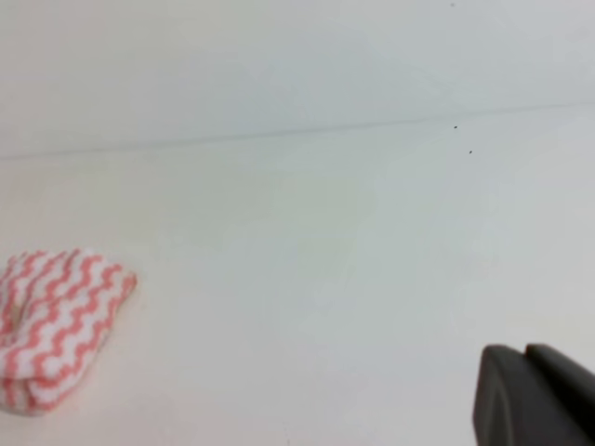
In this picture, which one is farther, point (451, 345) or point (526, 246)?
point (526, 246)

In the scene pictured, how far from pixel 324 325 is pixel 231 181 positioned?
0.194 m

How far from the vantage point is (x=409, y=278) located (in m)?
0.385

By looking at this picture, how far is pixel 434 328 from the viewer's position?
13.68 inches

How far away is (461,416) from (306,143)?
1.062 ft

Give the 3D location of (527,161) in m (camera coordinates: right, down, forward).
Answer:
(0.211, -0.069, 0.501)

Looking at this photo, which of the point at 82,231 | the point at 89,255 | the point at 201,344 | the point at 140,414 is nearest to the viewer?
the point at 140,414

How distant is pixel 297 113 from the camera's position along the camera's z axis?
0.560 m

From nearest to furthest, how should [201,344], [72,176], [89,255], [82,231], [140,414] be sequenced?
1. [140,414]
2. [201,344]
3. [89,255]
4. [82,231]
5. [72,176]

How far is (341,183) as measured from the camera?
0.488 m

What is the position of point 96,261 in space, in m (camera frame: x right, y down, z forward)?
(-0.131, 0.015, 0.389)

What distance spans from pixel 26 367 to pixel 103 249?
133 mm

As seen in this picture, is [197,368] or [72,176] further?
[72,176]

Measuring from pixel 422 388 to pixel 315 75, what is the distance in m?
0.331

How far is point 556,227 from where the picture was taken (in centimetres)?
42.3

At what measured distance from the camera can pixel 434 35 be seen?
52.5cm

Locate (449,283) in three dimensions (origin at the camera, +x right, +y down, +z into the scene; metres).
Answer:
(0.108, 0.030, 0.379)

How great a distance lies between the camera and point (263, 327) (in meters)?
0.355

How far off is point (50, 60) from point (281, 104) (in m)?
0.211

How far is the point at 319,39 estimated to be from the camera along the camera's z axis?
0.516 meters

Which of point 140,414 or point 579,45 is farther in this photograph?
point 579,45

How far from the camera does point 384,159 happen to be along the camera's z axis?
1.700 feet

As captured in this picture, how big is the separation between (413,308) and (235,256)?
0.132 m
